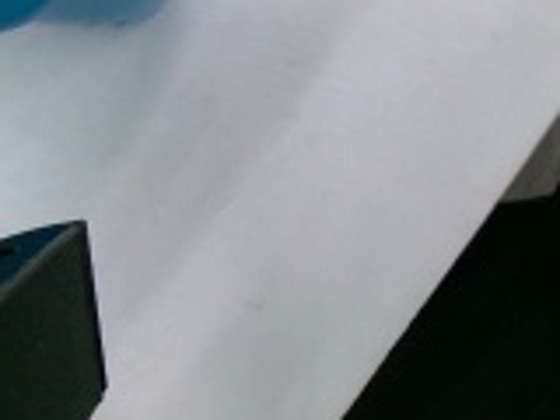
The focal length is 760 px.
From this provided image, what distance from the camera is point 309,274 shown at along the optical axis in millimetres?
319

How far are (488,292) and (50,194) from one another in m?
0.251

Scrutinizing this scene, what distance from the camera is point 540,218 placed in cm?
45.7

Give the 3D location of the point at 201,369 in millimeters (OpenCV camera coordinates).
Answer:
(-33, 69, 330)

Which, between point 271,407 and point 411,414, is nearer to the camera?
point 271,407

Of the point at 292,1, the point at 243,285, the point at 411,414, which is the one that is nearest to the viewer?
the point at 292,1

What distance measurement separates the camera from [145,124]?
1.000 ft

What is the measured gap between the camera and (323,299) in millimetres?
322

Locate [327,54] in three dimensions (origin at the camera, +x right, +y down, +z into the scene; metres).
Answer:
(0.019, -0.061, 0.298)

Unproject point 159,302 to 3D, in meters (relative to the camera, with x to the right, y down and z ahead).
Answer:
(-0.049, 0.039, 0.322)

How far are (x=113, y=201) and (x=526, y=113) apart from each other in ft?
0.559

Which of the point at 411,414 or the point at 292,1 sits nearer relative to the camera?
the point at 292,1

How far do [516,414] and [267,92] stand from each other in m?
0.252

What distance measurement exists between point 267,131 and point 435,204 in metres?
0.075

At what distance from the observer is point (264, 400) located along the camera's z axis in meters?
0.333

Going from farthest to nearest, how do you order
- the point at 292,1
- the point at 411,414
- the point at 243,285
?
the point at 411,414, the point at 243,285, the point at 292,1

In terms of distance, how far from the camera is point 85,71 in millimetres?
301

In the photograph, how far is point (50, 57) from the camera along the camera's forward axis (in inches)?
11.79

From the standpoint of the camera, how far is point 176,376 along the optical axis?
1.084ft

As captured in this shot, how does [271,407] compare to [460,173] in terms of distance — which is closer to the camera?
[460,173]

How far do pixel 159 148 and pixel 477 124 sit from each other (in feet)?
0.419

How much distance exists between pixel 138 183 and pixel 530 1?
17.1cm

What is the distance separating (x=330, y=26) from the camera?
11.62 inches
